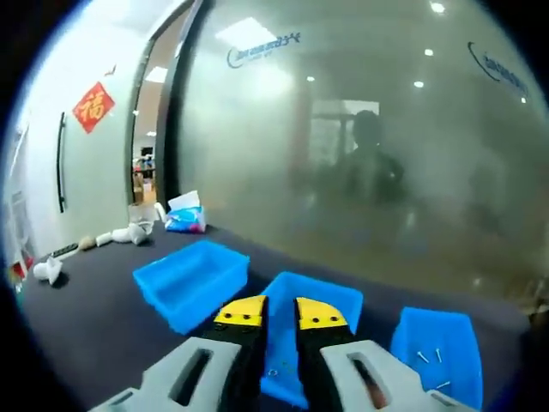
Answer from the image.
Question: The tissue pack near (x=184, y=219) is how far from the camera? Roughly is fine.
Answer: 45 centimetres

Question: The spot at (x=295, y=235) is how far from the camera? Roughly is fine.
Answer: 41 centimetres

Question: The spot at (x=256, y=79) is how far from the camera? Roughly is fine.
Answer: 36 centimetres

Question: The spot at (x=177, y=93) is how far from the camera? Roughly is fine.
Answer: 52 centimetres

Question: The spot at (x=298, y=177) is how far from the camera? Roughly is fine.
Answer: 37 centimetres

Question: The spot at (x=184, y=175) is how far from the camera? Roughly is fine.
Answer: 61 centimetres

